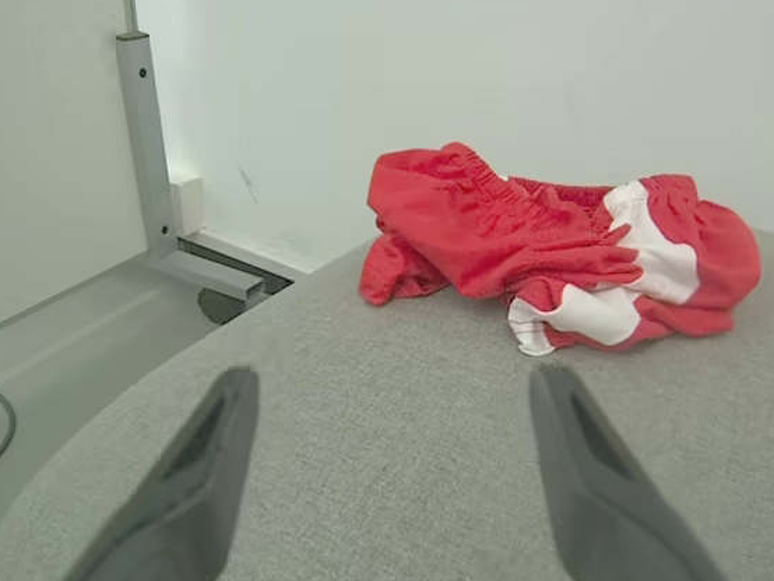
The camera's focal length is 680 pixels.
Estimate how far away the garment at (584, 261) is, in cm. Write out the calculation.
Real size: about 19.8 cm
Edges: (382, 233), (755, 285)
Apparent size = sqrt((755 - 382)^2 + (285 - 233)^2) = 377 px
Distance = focal length * real size / apparent size = 680 * 19.8 / 377 = 35.7 cm
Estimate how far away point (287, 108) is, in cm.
87.2
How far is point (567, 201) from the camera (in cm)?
44.9
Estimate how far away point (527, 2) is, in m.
0.67
